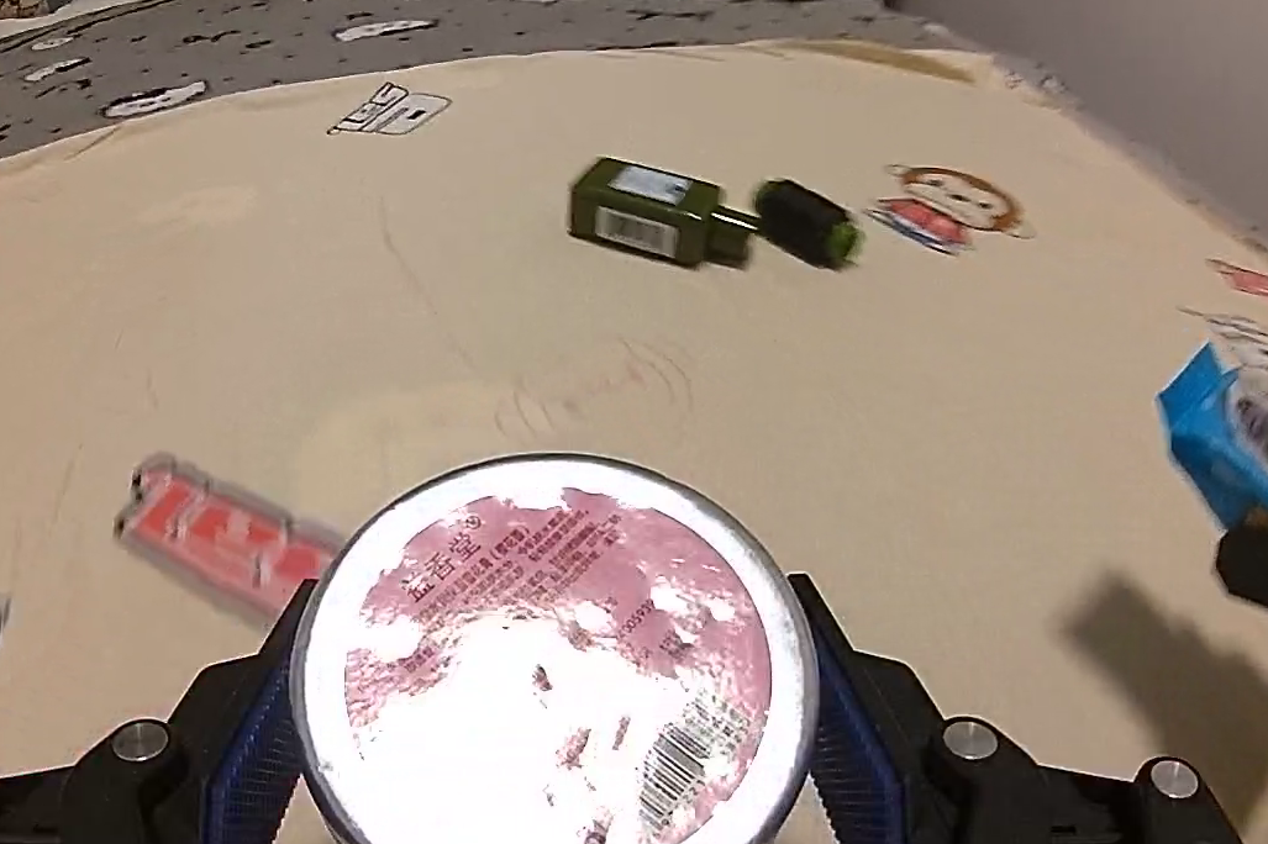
[INFO] green bottle position in the image: (651, 210)
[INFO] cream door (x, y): not in this picture
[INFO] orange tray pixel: not in view
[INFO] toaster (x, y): not in the image
